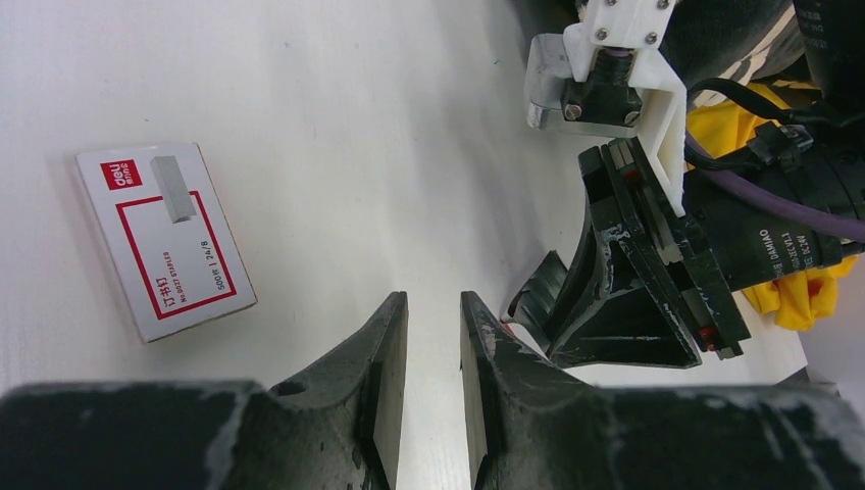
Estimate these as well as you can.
- depth to the box (centimetres): 16
- the box actual length (centimetres): 7
